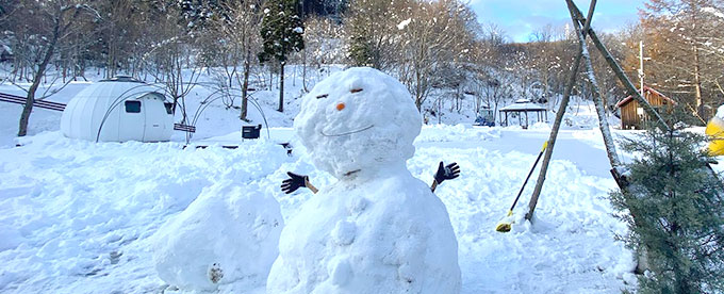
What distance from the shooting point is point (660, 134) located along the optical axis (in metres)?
2.26

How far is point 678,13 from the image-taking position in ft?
72.0

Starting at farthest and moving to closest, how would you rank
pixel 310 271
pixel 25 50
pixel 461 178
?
1. pixel 25 50
2. pixel 461 178
3. pixel 310 271

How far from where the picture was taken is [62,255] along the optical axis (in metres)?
4.66

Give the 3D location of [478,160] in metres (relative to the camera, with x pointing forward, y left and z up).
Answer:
(9.26, -2.82, -0.32)

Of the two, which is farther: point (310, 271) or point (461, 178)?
point (461, 178)

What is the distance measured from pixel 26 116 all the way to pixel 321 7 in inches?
1340

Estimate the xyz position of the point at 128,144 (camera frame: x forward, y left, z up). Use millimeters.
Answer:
(13703, 8369, 95)

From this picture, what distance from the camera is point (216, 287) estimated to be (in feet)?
11.4

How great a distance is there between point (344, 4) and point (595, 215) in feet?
150

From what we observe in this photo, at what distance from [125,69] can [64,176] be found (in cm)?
2733

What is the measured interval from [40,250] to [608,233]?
6828 millimetres

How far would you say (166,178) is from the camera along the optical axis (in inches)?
319

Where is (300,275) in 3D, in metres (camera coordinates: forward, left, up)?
(2.12, 0.34, -0.71)

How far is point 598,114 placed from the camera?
422 cm

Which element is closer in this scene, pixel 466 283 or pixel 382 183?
pixel 382 183

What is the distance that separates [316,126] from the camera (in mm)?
2322

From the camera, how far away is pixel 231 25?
90.8 feet

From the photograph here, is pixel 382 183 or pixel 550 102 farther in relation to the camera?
pixel 550 102

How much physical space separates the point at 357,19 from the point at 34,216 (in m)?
24.6

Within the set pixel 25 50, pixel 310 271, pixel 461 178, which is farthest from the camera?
pixel 25 50

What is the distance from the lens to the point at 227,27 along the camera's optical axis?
28094 mm

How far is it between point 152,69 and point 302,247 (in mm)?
36075
